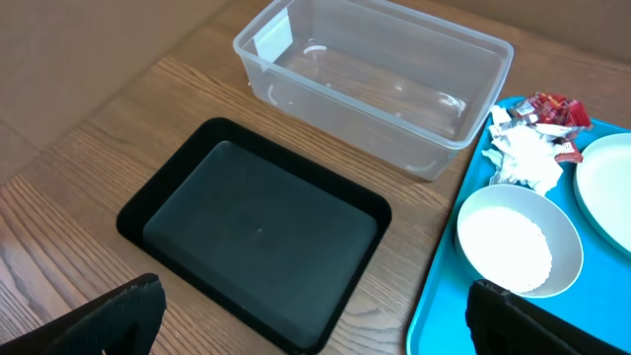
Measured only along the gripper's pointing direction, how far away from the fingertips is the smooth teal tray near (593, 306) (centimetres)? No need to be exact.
17 centimetres
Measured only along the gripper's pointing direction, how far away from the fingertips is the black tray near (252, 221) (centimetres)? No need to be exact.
26 centimetres
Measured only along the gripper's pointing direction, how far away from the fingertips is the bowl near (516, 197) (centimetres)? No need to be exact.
24 centimetres
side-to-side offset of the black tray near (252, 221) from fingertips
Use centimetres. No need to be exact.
left by 8 centimetres
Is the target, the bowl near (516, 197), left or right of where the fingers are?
right
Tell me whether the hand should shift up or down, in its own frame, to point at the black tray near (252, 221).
down
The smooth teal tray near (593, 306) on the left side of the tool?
no
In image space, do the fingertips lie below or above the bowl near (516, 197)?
below
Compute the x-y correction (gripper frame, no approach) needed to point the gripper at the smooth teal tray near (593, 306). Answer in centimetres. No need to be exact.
right by 29 centimetres; down by 19 centimetres
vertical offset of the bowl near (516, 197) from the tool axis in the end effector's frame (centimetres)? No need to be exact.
down by 11 centimetres
